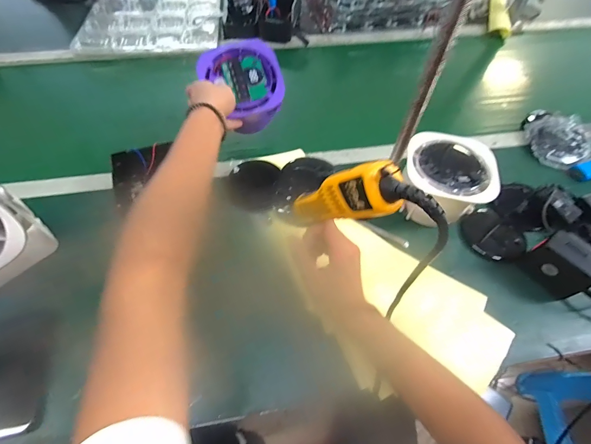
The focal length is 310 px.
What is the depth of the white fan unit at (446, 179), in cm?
52.4
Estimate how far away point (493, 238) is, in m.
0.522
